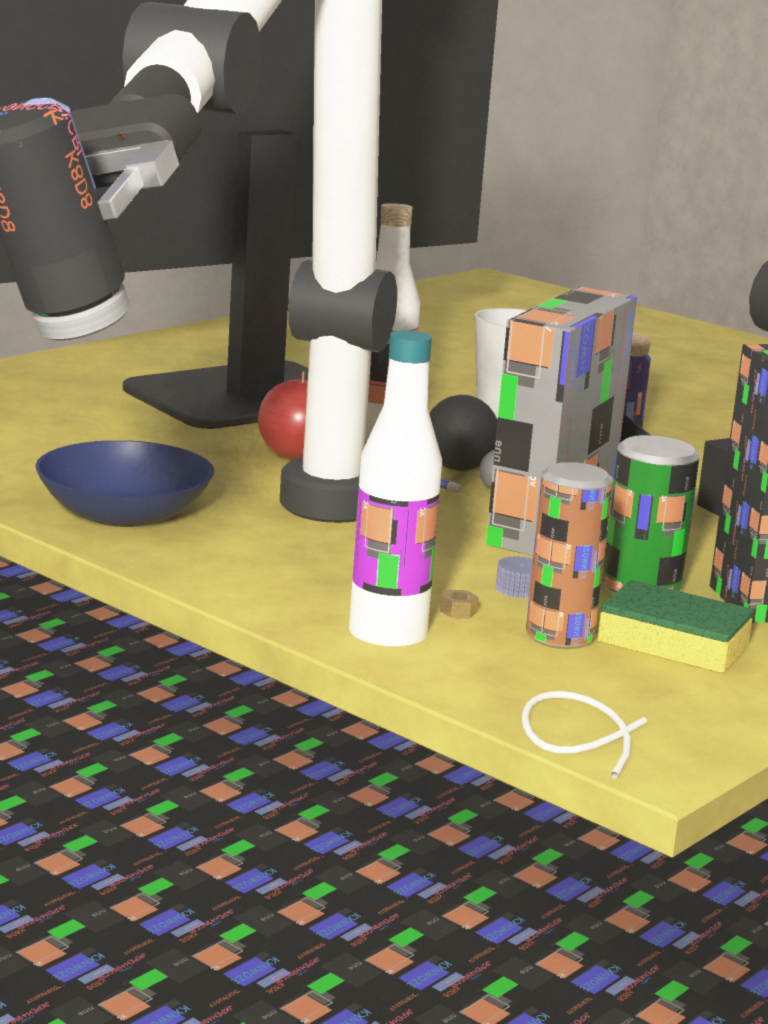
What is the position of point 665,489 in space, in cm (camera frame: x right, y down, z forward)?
(22.3, -1.8, 152.0)

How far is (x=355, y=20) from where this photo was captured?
1.52 m

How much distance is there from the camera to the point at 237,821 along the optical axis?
309.7 cm

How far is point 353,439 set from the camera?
167.3cm

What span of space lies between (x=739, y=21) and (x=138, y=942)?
12.774 ft

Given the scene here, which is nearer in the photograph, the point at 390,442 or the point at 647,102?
the point at 390,442

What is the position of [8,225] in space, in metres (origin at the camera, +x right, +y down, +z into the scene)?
(-0.213, -0.162, 1.086)

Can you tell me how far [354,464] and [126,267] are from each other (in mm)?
362

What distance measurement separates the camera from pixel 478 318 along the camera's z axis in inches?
76.67

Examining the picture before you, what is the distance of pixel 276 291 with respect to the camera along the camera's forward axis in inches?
77.51

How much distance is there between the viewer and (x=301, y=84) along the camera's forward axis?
6.368 feet

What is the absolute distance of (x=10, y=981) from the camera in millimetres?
2631

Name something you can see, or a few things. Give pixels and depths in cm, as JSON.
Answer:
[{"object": "jar", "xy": [56, 224], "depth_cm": 108.2}, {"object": "ball", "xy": [463, 431], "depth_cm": 179.7}]

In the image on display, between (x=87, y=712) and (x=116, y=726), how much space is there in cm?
7.6

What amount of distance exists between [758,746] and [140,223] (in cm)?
87.1

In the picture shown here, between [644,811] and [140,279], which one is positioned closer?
[644,811]

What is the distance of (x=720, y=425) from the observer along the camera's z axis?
6.725 ft

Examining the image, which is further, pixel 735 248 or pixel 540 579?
pixel 735 248
